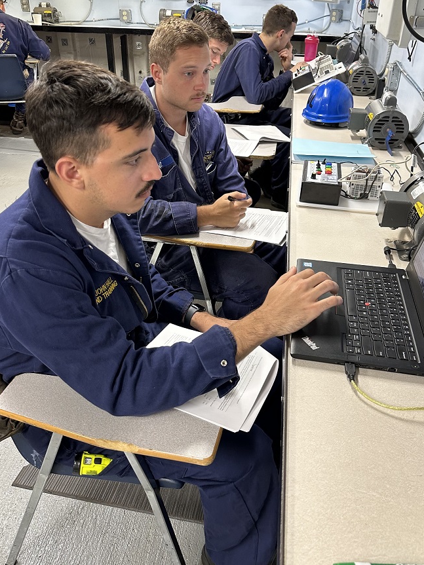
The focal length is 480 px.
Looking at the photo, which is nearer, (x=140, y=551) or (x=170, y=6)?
(x=140, y=551)

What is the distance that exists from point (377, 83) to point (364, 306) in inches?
98.7

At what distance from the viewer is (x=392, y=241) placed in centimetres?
143

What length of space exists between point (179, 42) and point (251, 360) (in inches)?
52.2

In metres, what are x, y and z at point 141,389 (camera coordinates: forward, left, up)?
(0.92, 0.13, -0.20)

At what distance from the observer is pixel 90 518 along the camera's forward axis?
1.48m

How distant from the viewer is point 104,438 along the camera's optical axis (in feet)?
2.98

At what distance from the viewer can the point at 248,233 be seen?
1736 mm

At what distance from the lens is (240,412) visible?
0.94 metres

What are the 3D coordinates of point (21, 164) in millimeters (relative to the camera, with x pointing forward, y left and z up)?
(4205, 1642, 1026)

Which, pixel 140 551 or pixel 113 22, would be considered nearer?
pixel 140 551

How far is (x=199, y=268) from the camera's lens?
5.97 feet

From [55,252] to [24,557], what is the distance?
0.96 metres

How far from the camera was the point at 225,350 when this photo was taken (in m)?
0.96

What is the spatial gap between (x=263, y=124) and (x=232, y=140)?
0.92 metres

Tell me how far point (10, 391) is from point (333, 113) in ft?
7.23

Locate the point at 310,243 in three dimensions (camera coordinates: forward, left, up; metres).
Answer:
(1.40, -0.29, 0.11)

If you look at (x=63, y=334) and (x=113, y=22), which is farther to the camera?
(x=113, y=22)

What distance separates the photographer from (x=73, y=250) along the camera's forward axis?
3.24ft

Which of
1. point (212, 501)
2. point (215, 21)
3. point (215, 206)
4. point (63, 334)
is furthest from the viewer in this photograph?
point (215, 21)

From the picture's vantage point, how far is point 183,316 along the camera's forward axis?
140 centimetres

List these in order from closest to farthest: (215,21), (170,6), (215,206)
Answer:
(215,206) → (215,21) → (170,6)

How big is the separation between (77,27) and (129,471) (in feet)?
18.2
